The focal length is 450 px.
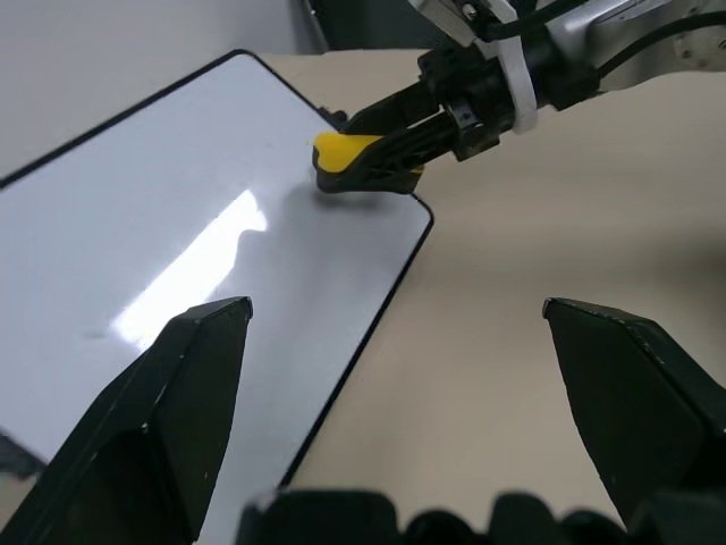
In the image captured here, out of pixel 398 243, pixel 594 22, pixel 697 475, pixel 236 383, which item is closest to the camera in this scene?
pixel 697 475

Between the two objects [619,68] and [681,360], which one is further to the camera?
[619,68]

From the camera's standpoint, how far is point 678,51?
0.783 ft

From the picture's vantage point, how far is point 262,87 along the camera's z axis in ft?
1.02

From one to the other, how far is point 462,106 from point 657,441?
22.6 centimetres

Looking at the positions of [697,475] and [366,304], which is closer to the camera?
[697,475]

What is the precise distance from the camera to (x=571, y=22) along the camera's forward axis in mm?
239

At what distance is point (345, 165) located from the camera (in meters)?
0.28

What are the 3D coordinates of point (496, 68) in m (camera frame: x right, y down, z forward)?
(0.074, -0.115, 0.243)

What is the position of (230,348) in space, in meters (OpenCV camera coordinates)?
(-0.026, 0.014, 0.089)

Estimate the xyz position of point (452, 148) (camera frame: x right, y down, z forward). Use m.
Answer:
(0.055, -0.080, 0.274)

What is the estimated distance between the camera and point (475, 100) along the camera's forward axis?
9.89 inches

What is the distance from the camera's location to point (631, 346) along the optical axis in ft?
0.24

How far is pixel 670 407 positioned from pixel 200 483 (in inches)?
2.87

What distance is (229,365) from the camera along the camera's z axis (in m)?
0.09

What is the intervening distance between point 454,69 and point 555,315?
19.7 centimetres

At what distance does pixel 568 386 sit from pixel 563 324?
13 millimetres

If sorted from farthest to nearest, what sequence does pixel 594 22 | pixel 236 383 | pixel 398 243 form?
1. pixel 398 243
2. pixel 594 22
3. pixel 236 383

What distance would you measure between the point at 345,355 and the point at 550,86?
199mm

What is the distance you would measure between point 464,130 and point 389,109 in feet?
0.18

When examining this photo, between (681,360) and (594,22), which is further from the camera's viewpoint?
(594,22)

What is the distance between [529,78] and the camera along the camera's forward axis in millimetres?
243

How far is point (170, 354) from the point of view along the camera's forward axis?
66 mm
